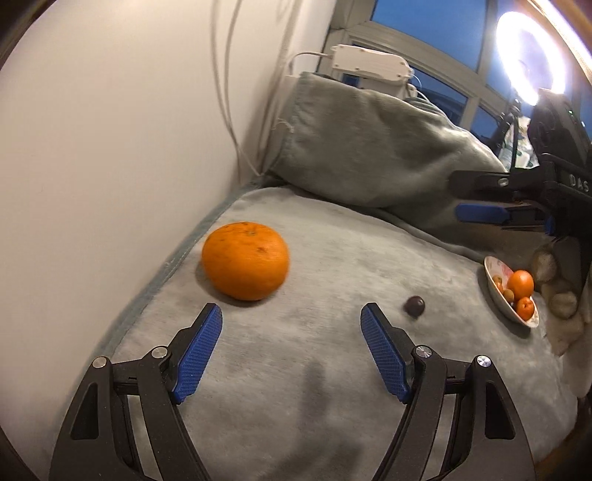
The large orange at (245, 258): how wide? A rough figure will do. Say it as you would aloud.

Sixty-nine millimetres

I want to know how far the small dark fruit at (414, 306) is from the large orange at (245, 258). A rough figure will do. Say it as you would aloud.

One hundred seventy-eight millimetres

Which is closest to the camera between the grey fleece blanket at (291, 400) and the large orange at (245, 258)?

The grey fleece blanket

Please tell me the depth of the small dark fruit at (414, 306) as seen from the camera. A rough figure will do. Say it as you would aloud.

Two hundred eight millimetres

